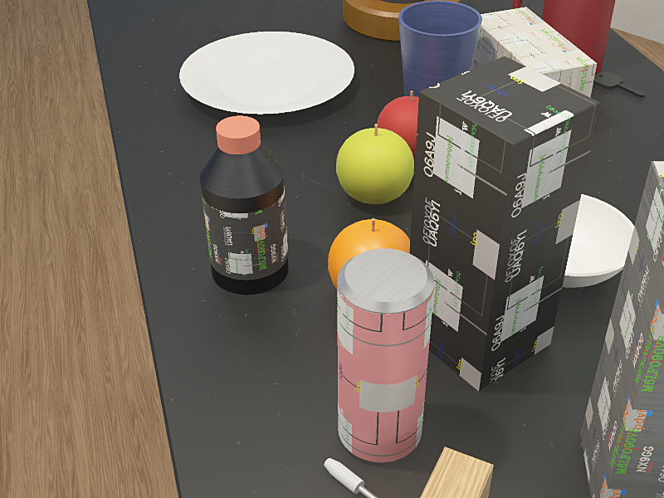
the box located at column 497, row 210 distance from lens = 50.2 cm
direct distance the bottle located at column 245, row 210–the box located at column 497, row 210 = 19.5 cm
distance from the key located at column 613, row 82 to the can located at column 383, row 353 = 55.8 cm
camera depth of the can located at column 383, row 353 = 48.2 cm
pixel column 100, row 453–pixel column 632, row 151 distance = 124.8 cm
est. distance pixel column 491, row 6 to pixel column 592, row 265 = 49.5 cm
